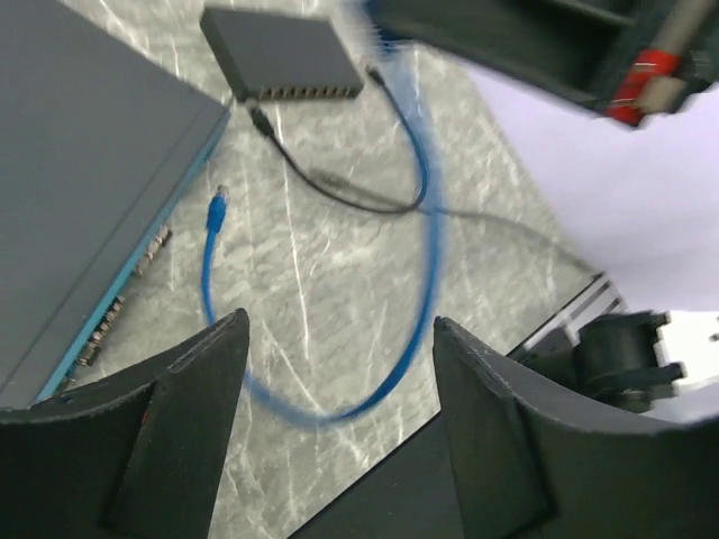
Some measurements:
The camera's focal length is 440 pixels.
Estimate the extra distance from the camera to the marbled desk at (327, 282) compared with the surface at (157, 245). I need it in centimetres. Return JSON. -> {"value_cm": 9.1}
Estimate the extra distance from the camera to the surface at (622, 380) compared with the surface at (194, 152). I need it in centimetres. Return JSON. -> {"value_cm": 5.1}
Estimate the extra distance from the camera to the surface at (534, 330) compared with the surface at (693, 34). I need it in centimetres. Return JSON. -> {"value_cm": 42.6}
Estimate the extra distance from the camera to the surface at (385, 161) compared with the surface at (316, 494). I need it in centimetres. Return JSON. -> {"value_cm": 19.2}
